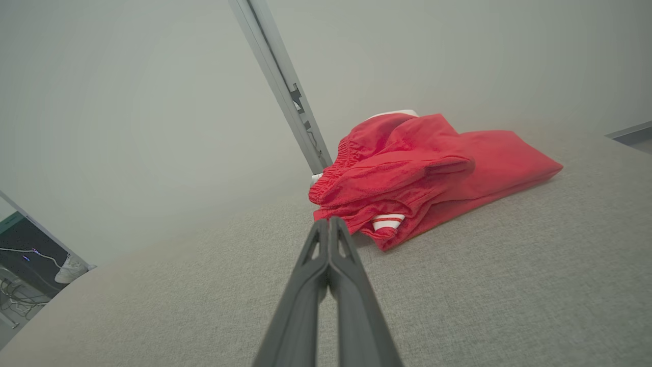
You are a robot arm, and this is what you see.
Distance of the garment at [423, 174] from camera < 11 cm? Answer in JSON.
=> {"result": false}
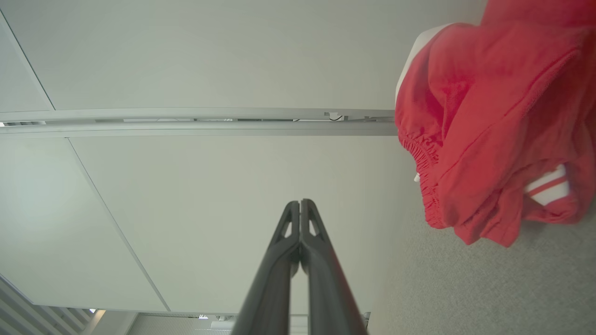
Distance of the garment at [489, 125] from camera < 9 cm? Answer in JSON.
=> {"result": false}
